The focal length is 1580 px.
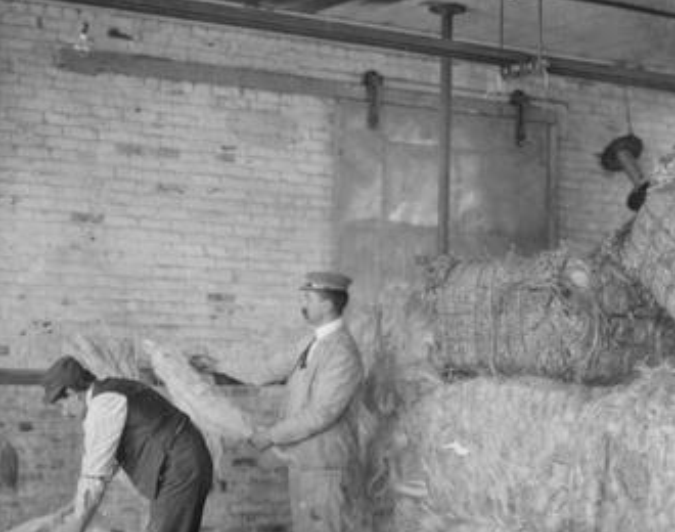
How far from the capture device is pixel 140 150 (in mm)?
11042

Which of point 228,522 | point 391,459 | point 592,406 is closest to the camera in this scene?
point 592,406

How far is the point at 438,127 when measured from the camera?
483 inches

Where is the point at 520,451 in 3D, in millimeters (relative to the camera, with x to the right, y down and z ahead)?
(952, 965, 8246)

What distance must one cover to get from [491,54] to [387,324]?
1737 millimetres

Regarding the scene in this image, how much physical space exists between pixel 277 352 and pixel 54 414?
5.81ft

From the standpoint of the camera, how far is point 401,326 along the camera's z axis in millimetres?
9642

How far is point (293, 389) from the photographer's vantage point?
9.21 m

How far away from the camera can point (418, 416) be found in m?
9.21

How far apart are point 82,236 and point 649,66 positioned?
5421 millimetres

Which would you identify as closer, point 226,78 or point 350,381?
point 350,381

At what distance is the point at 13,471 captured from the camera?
20.2 ft

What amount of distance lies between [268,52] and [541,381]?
167 inches

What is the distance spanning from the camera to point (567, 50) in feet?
42.9

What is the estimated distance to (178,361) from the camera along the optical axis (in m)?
9.39

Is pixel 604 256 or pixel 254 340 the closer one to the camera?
pixel 604 256

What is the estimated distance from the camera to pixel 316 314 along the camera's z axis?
30.0 feet

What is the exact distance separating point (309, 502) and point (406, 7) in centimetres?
414

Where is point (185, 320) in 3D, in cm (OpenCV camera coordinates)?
(-107, 38, 1107)

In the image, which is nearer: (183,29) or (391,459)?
(391,459)

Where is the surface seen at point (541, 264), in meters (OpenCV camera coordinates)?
(1.08, 0.00, 8.52)

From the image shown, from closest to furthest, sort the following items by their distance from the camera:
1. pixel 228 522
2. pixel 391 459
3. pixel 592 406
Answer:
1. pixel 592 406
2. pixel 391 459
3. pixel 228 522

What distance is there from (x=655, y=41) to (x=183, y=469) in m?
6.62
